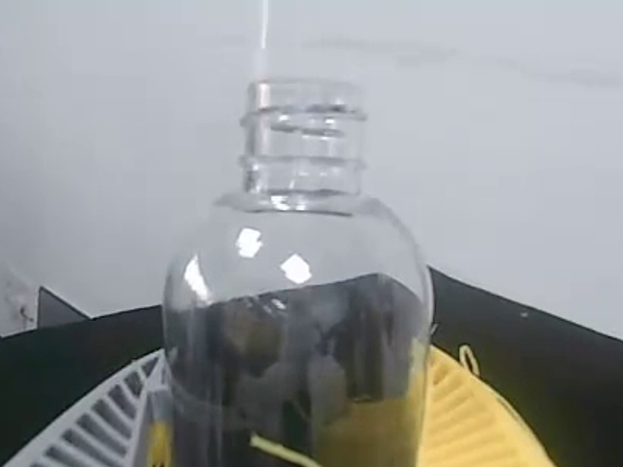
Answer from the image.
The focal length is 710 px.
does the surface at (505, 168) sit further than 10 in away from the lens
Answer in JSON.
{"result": true}
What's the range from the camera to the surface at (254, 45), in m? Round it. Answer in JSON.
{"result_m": 0.86}
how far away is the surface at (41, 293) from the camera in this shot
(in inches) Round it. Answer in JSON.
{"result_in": 54}
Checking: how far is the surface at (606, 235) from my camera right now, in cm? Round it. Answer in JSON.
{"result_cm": 60}
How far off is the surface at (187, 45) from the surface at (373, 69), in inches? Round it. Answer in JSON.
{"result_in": 13}
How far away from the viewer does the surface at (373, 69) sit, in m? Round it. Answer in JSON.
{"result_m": 0.74}
